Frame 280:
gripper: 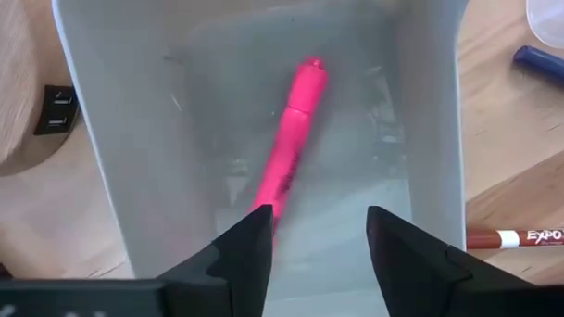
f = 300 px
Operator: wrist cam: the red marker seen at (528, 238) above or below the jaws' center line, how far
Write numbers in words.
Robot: Five centimetres down.
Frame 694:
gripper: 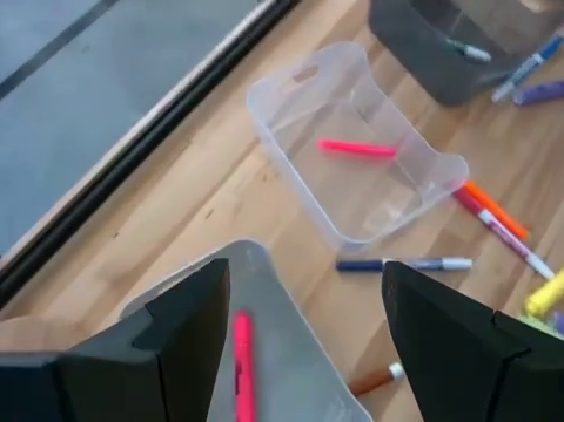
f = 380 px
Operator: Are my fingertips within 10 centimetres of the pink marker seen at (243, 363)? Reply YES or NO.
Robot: NO.
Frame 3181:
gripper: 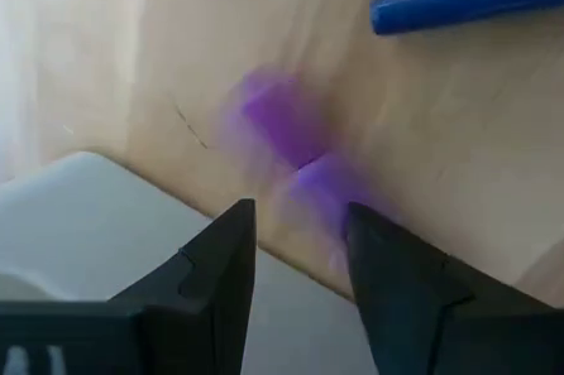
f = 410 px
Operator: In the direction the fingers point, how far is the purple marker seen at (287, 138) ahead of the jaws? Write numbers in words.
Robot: Two centimetres.
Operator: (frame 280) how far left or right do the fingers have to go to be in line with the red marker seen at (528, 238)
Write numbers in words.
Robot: Thirteen centimetres to the right.
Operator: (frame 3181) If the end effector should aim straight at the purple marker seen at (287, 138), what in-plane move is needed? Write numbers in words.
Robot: One centimetre to the left; two centimetres up.
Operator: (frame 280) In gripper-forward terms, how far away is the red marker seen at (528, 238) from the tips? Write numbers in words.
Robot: Six centimetres.
